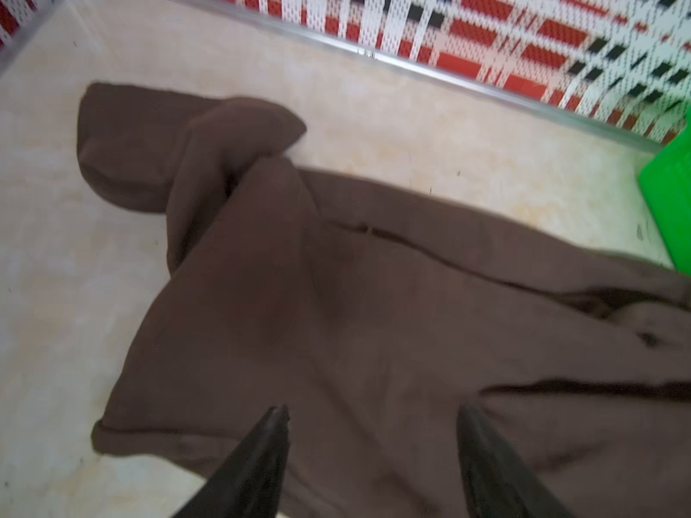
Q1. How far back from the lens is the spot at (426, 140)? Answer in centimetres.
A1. 35.6 centimetres or so.

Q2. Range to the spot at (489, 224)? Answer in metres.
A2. It's about 0.308 metres away.

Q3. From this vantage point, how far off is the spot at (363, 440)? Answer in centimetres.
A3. The camera is 21.0 centimetres from the spot at (363, 440).

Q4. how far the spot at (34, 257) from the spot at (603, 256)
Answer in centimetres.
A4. I'd say 54.0 centimetres.

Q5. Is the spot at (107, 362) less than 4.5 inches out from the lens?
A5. no

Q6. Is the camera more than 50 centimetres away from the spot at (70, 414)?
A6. no

